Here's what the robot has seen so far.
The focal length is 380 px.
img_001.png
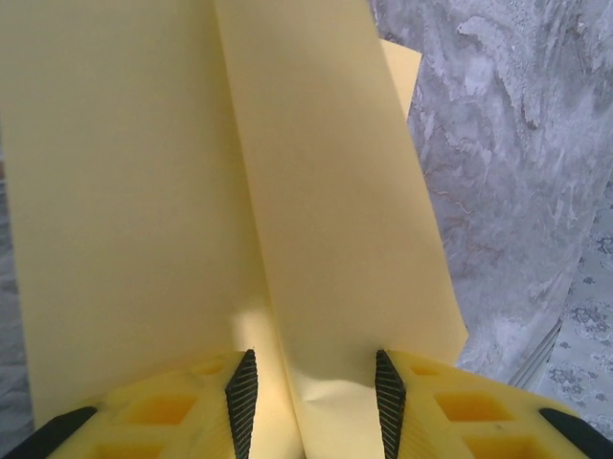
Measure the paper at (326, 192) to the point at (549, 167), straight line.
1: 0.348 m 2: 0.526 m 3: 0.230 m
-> 3
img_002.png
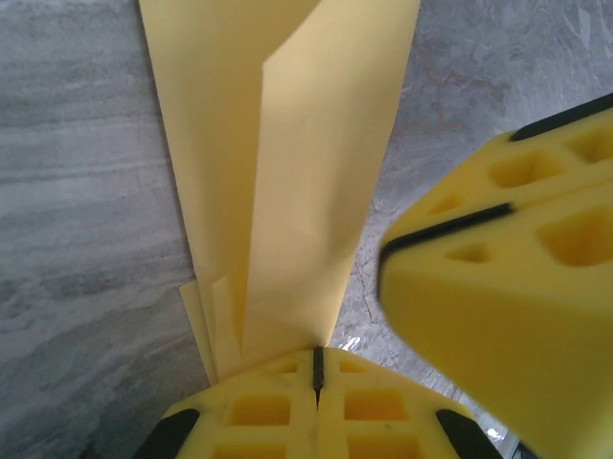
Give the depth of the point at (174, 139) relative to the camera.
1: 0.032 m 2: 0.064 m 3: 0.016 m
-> 2
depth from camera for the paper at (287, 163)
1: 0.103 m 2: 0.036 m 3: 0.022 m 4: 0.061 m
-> 4
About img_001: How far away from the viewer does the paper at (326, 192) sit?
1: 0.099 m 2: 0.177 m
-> 1
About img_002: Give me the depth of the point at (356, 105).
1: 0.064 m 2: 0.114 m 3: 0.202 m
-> 1
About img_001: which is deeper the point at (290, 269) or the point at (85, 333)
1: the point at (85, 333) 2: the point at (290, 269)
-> 2
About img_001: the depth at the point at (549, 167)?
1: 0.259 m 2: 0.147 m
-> 1
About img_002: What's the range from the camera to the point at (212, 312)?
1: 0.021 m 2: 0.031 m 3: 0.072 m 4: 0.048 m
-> 3
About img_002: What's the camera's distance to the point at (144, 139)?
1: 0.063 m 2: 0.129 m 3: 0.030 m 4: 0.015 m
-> 1
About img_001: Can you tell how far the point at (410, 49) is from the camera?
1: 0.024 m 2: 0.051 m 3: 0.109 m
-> 3
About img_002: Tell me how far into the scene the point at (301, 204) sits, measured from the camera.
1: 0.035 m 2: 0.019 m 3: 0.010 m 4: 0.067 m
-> 4
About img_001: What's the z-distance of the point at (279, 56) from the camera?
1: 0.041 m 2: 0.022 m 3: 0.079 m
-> 3
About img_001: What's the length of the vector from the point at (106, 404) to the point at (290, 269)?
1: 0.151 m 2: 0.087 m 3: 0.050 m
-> 3
